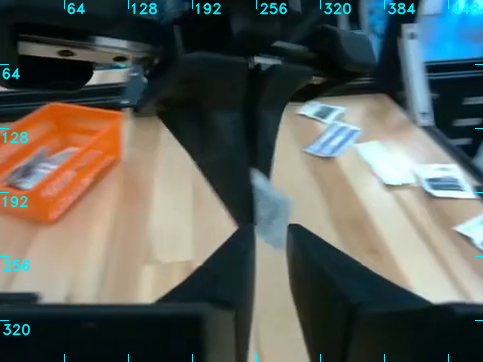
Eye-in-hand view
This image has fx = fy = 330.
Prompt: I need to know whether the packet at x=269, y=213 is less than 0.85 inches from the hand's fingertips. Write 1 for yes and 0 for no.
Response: 0

